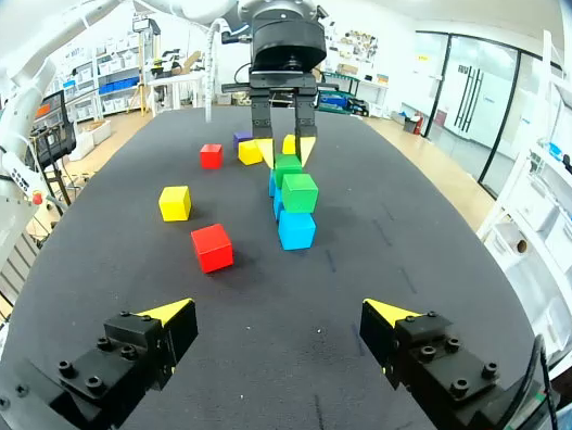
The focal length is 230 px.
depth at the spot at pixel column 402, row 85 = 3886 millimeters
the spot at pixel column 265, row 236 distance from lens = 249 millimeters
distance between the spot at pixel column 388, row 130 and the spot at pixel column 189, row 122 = 3759 millimeters
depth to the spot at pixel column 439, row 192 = 393 millimeters
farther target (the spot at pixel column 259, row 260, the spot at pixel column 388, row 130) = The spot at pixel column 388, row 130
